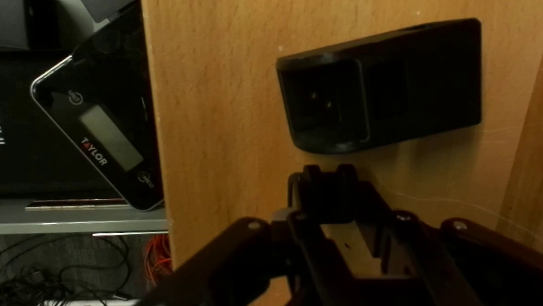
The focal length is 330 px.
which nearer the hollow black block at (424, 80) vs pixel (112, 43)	hollow black block at (424, 80)
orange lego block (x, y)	orange lego block not visible
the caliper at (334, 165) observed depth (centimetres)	can't see any caliper
